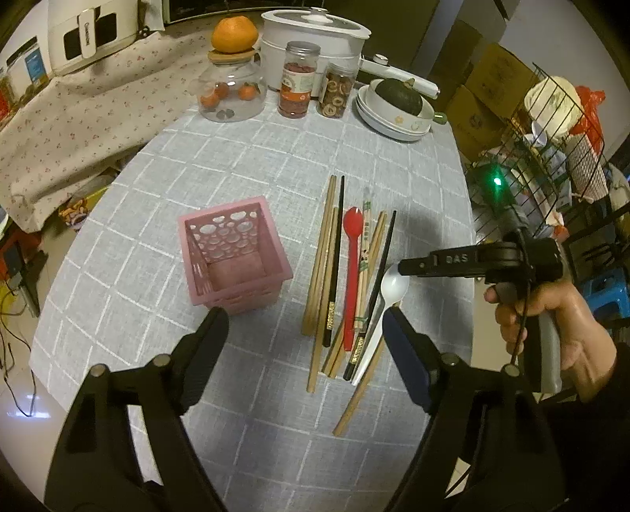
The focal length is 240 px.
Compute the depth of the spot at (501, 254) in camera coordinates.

13.3 cm

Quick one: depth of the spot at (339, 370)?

23.7 cm

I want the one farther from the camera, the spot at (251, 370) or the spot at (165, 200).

the spot at (165, 200)

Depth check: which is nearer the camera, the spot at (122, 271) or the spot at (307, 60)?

the spot at (122, 271)

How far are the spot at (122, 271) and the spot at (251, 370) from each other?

19.7 cm

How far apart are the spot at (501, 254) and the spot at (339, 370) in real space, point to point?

19.6 cm

